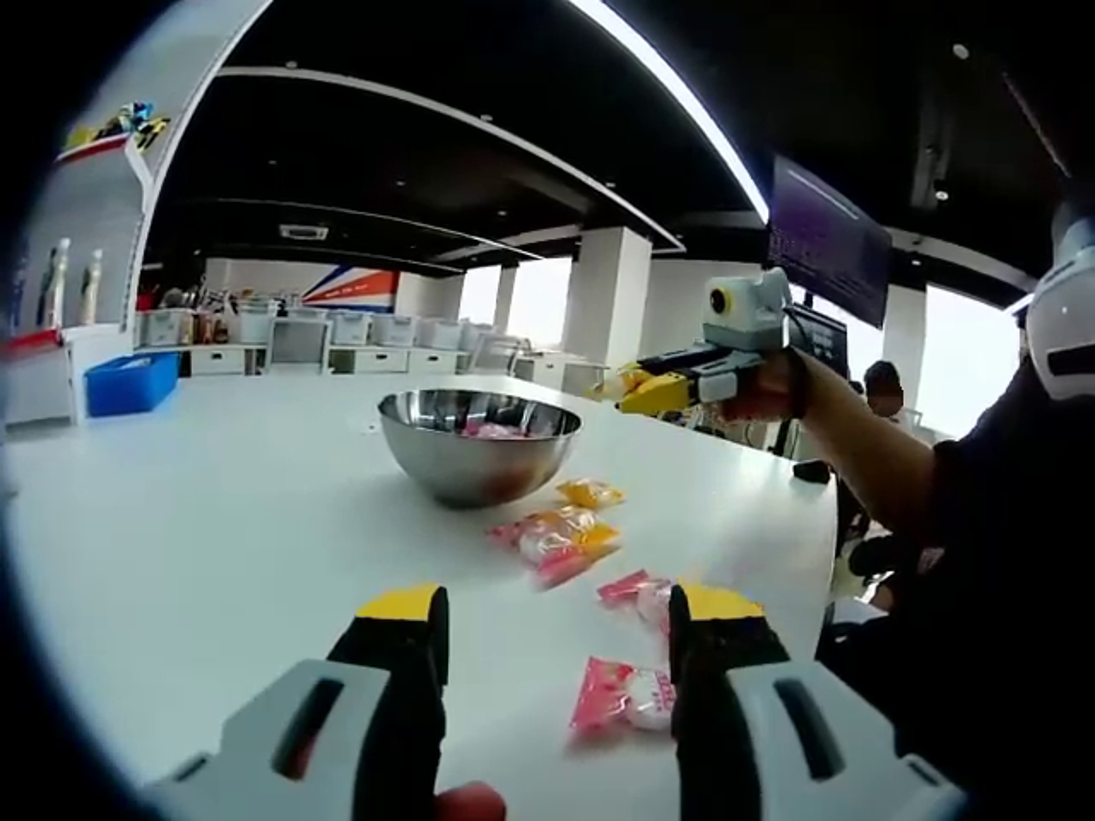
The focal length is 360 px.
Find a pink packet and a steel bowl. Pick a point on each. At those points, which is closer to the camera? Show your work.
Pink packet: at (637, 590), depth: about 22.5 cm
Steel bowl: at (476, 447), depth: about 25.7 cm
Depths: 22.5 < 25.7
Answer: pink packet
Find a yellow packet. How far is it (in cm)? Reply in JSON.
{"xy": [589, 496], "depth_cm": 36.5}
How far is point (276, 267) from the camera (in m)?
5.016
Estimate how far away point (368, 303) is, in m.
5.994
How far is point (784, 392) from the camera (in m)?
0.302
